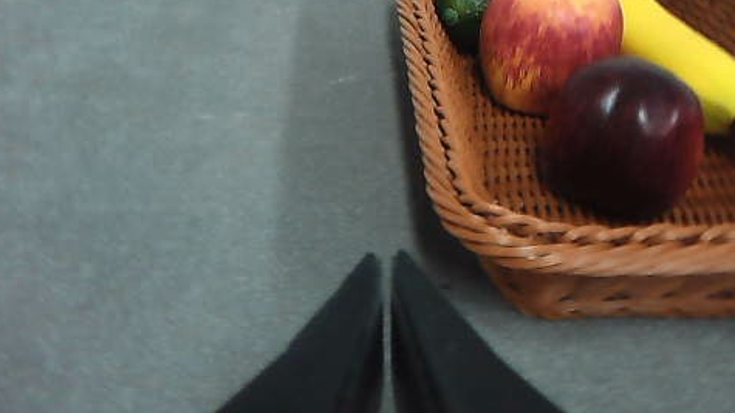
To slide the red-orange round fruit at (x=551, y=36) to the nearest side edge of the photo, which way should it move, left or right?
Right
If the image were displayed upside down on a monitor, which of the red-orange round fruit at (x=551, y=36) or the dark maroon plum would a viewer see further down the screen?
The red-orange round fruit
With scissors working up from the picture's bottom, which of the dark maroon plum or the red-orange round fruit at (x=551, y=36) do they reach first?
The dark maroon plum
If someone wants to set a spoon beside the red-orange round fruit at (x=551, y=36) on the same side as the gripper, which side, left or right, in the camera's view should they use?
Left
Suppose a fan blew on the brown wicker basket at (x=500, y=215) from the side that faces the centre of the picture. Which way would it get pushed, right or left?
Right
